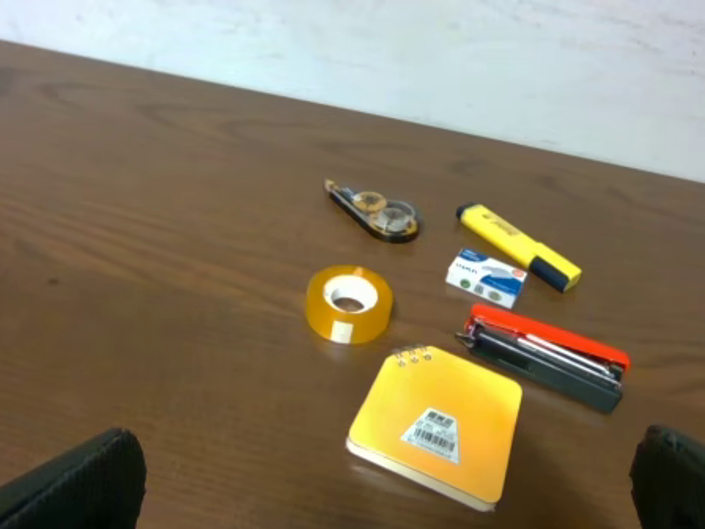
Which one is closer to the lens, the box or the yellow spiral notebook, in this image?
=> the yellow spiral notebook
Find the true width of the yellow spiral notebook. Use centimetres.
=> 7.8 centimeters
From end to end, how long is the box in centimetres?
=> 5.1 centimeters
